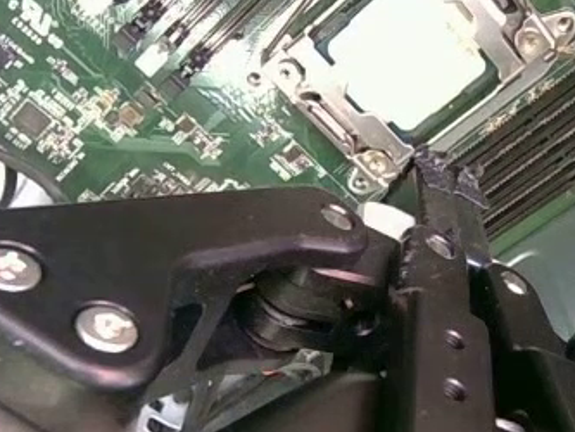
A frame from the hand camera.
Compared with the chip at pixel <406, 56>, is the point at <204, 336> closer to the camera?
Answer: yep
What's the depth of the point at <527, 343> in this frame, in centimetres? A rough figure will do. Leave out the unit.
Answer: 10
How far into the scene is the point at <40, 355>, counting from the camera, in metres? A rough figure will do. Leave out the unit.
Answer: 0.07
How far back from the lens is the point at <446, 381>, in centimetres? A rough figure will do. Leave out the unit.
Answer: 8
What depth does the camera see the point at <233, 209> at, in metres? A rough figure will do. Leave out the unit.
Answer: 0.10
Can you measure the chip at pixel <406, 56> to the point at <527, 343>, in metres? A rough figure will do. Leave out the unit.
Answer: 0.15
